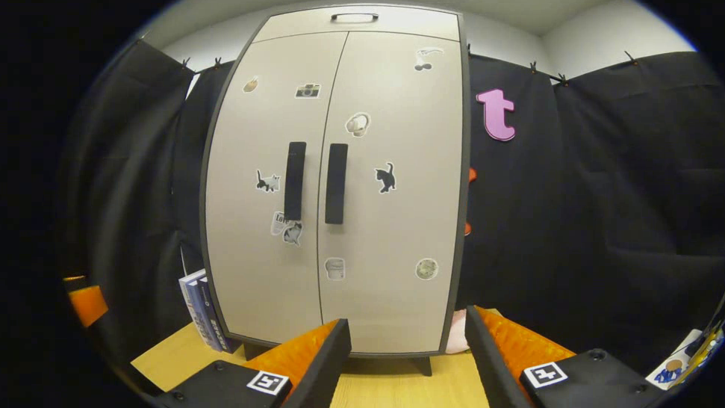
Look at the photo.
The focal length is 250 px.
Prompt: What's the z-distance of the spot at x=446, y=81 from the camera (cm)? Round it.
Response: Somewhere near 41 centimetres.

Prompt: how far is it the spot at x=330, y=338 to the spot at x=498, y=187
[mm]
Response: ~1025 millimetres

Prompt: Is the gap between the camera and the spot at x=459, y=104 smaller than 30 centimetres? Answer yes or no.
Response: No.

